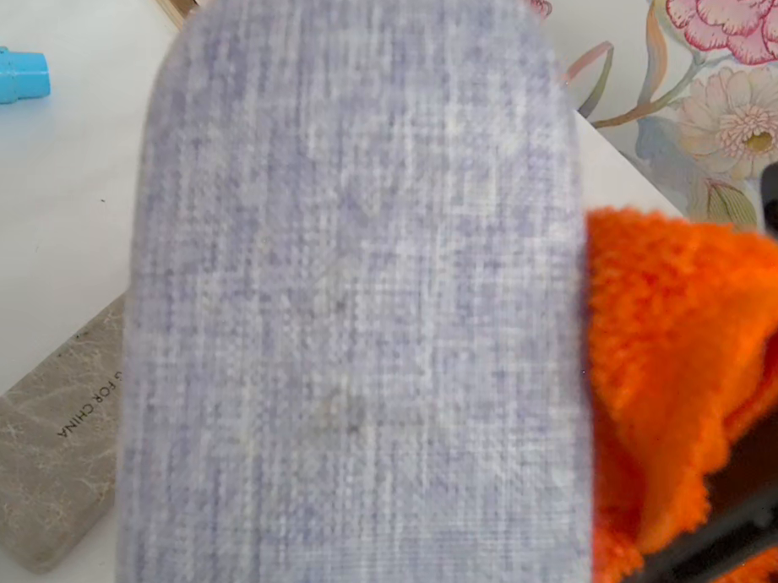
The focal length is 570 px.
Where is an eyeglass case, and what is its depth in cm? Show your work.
Location: (347, 371)
Opposite edges: (123, 402), (589, 404)
Size in pixels = √((589 - 123)² + (404 - 402)²) = 466 px
Physical size ≈ 5.7 cm
Depth = focal length · physical size / size in pixels = 570 · 5.7 / 466 = 7.0 cm
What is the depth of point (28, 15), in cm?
41.3
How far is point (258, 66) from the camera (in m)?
0.067
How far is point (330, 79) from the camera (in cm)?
6.6
